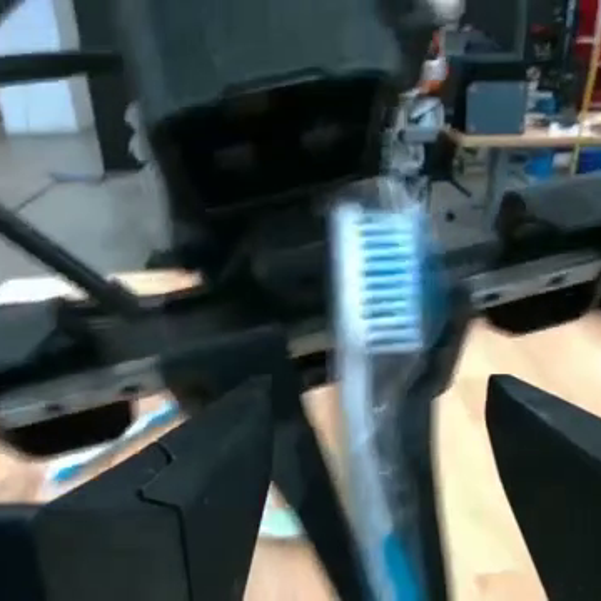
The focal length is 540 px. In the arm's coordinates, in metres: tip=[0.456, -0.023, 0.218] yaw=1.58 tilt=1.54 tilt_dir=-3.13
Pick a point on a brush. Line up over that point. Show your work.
Brush: at (374, 286)
Going straight down, the gripper lands at: (380, 393)
Offset right in the image ≈ 0.000 m
Offset up in the image ≈ 0.009 m
Image right, in the arm's axes = (cos(yaw), sin(yaw)) = (cos(1.58), sin(1.58)) = (-0.009, 1.000)
Image up, in the arm's axes = (-sin(yaw), cos(yaw)) = (-1.000, -0.009)
Move = offset right × image right + offset up × image up = 0.000 × (-0.009, 1.000) + 0.009 × (-1.000, -0.009) = (-0.009, 0.000) m
New position = tip + move = (0.456, -0.023) + (-0.009, 0.000) = (0.447, -0.023) m
Length of the move = √((-0.009)² + 0.000²) = 0.009 m
Lined up before the move (within 0.02 m)? 0.009 < 0.02, so yes
